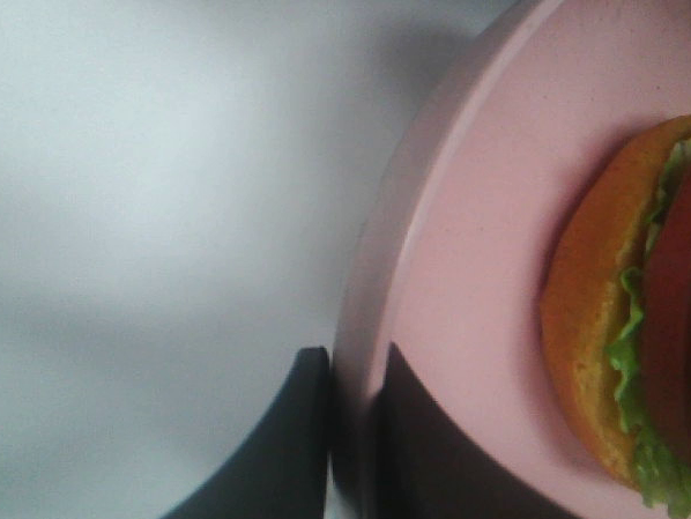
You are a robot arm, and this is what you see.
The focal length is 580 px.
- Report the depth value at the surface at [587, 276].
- 0.145 m
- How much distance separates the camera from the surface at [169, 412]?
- 0.212 m
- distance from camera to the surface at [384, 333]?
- 0.093 m
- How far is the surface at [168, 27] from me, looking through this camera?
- 0.165 m
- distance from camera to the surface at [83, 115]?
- 0.162 m
